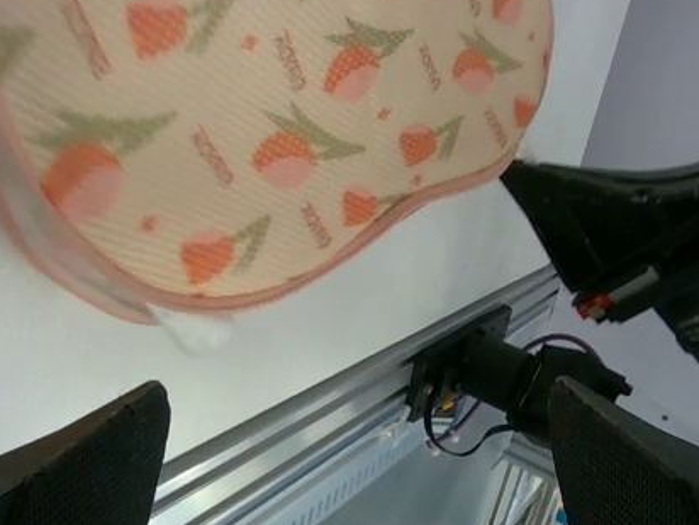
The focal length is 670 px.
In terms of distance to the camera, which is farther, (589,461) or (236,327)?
(236,327)

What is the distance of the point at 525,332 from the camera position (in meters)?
0.839

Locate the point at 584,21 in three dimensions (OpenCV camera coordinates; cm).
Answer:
(21.9, -22.4, 62.9)

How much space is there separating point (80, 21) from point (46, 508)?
147mm

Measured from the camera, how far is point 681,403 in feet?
2.706

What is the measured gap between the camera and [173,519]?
1.191 feet

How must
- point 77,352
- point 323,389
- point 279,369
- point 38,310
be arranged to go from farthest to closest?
point 323,389 → point 279,369 → point 77,352 → point 38,310

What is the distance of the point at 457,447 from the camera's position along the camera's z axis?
2.486 feet

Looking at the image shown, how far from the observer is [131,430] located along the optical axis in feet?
0.405

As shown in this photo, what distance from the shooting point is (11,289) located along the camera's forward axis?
0.784 feet

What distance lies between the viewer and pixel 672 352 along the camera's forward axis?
0.824 metres

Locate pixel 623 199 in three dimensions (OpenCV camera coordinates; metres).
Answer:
(0.138, -0.031, 0.335)

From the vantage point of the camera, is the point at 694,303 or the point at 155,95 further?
the point at 694,303

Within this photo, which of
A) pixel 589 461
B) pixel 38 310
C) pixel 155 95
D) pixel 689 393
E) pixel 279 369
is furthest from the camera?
pixel 689 393

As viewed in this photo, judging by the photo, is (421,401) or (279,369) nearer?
(279,369)

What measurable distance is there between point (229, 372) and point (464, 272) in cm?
29.4

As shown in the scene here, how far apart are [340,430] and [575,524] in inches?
15.23

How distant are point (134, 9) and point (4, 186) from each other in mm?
68

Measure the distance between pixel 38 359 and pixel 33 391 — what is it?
14 millimetres

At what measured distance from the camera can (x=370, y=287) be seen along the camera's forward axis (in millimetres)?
462

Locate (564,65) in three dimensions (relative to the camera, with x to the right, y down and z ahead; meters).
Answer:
(0.200, -0.183, 0.627)

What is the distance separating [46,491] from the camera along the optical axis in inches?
3.58

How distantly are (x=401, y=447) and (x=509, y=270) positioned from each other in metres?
0.224
